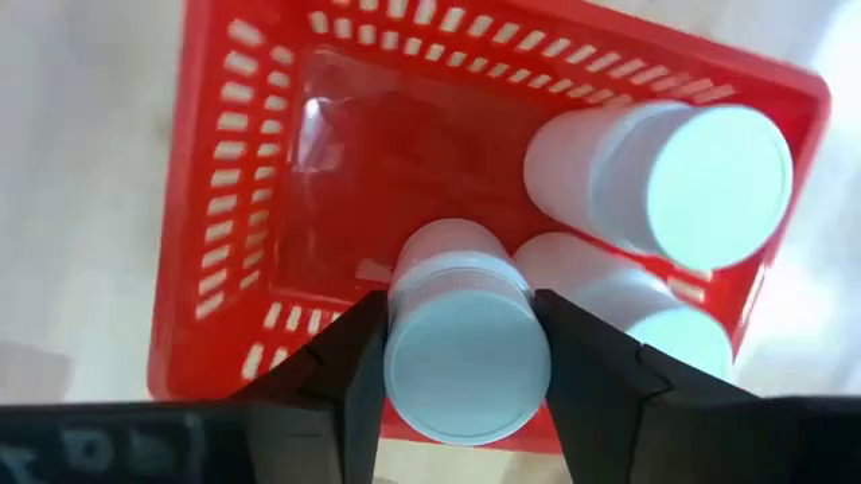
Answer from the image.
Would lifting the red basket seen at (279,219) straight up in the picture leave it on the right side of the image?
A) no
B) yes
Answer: A
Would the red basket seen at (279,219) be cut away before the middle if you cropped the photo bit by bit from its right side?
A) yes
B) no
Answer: B
